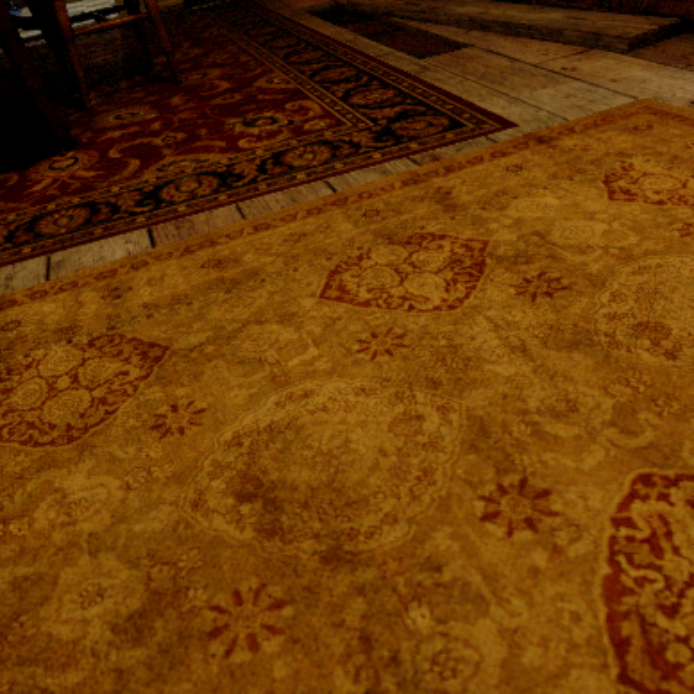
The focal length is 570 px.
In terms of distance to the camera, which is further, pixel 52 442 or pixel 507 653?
pixel 52 442

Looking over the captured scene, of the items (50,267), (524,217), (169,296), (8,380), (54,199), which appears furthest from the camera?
(54,199)

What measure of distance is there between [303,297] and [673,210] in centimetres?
75

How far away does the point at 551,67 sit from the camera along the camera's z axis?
217 cm

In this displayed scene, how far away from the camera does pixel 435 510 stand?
2.28ft

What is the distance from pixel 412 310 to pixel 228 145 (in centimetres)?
114

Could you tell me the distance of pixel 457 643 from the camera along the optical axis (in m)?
0.56

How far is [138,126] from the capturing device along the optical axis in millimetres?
2222

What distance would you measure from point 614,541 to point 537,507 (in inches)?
3.5

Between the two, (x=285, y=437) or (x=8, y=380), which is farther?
(x=8, y=380)

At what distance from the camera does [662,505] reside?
68 centimetres

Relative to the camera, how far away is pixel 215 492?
0.75 m

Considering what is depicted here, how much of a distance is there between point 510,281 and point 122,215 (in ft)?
3.42

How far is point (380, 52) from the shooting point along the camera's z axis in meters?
2.65

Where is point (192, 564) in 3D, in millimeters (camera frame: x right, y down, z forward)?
(-190, 267, 658)

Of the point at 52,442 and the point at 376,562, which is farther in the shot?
the point at 52,442

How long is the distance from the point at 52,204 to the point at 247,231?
2.34ft

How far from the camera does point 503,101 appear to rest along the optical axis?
195 cm

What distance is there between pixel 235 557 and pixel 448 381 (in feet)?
1.37

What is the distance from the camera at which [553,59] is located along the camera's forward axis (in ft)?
7.33

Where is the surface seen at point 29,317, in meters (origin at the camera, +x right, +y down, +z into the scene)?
(-0.67, -0.06, 1.18)

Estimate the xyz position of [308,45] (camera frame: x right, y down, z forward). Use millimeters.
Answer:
(-195, -1370, 2904)

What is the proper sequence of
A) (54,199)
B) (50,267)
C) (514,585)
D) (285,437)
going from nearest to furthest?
1. (514,585)
2. (285,437)
3. (50,267)
4. (54,199)
